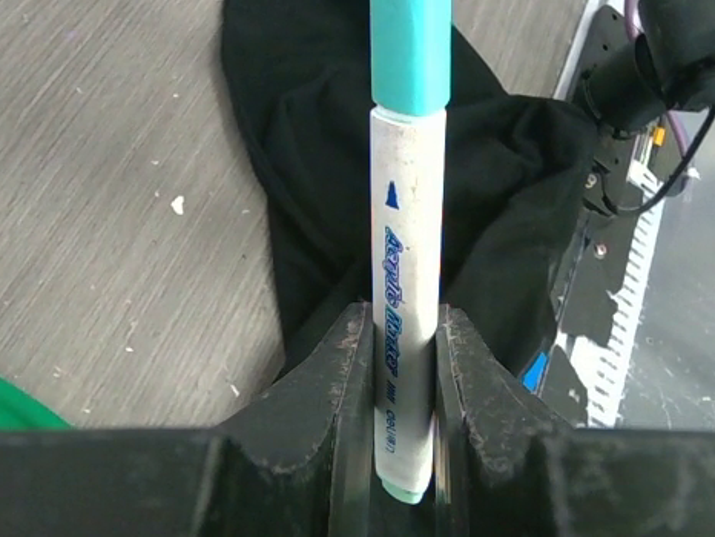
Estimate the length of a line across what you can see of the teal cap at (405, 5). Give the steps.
True size ≈ 1.2 cm
Opposite edges: (370, 5), (450, 5)
Size in the image = 450 - 370 = 80 px
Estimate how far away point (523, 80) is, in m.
0.520
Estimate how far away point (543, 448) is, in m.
0.039
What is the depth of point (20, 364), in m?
0.309
